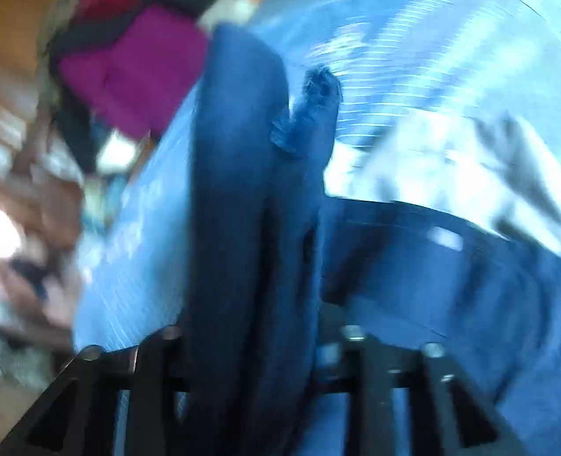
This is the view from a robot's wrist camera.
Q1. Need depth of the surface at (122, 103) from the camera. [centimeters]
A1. 78.2 cm.

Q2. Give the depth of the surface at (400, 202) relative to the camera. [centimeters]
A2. 19.0 cm.

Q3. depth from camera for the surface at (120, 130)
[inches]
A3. 32.5 in.

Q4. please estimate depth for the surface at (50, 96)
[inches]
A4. 26.5 in.

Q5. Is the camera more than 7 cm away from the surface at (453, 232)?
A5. Yep.

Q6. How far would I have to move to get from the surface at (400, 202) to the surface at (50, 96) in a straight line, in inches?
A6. 47.0 in.

